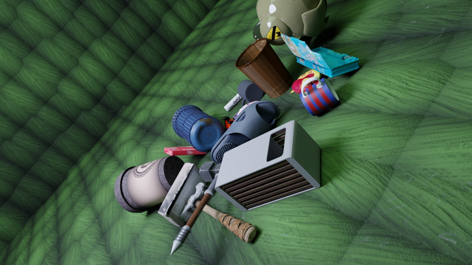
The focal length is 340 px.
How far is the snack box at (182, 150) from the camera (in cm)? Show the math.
Edges: (166, 153), (206, 152)
Physical span across the line of sight: about 14.6 cm
Span in the image = sqrt((206 - 166)^2 + (153 - 152)^2) = 40 px
Depth = focal length * physical span / span in the image = 340 * 14.6 / 40 = 124.1 cm
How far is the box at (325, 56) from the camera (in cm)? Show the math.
Edges: (282, 38), (358, 63)
Physical span across the line of sight: about 23.7 cm
Span in the image = sqrt((358 - 282)^2 + (63 - 38)^2) = 80 px
Depth = focal length * physical span / span in the image = 340 * 23.7 / 80 = 100.7 cm
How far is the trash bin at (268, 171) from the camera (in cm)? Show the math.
Edges: (218, 192), (318, 145)
Physical span across the line of sight: about 26.8 cm
Span in the image = sqrt((318 - 218)^2 + (192 - 145)^2) = 110 px
Depth = focal length * physical span / span in the image = 340 * 26.8 / 110 = 82.8 cm
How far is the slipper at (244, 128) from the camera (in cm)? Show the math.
Edges: (210, 151), (277, 106)
Physical span across the line of sight: about 24.5 cm
Span in the image = sqrt((277 - 210)^2 + (151 - 106)^2) = 81 px
Depth = focal length * physical span / span in the image = 340 * 24.5 / 81 = 102.8 cm
